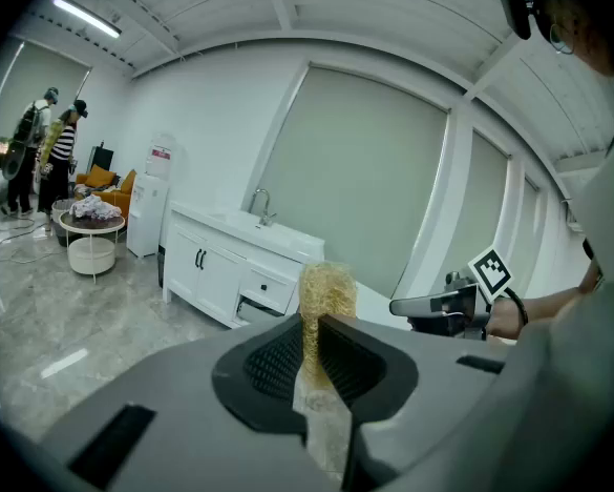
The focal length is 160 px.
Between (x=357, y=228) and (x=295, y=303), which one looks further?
(x=357, y=228)

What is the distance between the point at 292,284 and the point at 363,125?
1524mm

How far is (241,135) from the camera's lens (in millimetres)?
1197

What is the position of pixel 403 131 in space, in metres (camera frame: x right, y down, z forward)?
(0.938, -1.094, 1.177)

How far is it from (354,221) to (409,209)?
55.0 centimetres

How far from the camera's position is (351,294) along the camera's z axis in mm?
113

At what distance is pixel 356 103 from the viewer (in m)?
1.189

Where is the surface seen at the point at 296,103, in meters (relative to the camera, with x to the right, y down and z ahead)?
(-0.108, -1.435, 1.256)

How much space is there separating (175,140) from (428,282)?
9.591 feet

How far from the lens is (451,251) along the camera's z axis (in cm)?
117.0

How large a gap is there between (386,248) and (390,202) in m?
0.424

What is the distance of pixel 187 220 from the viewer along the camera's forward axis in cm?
84.8

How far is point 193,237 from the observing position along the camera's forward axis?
86.0cm

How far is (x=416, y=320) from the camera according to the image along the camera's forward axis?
224mm

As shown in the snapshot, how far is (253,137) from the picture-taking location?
1.187 meters

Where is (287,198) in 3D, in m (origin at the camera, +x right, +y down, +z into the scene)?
(-0.182, -0.435, 1.393)

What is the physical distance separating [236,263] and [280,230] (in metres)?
0.494

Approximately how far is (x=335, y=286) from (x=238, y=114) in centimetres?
180.1

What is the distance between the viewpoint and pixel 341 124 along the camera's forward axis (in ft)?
4.079

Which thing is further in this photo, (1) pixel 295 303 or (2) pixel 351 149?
(2) pixel 351 149
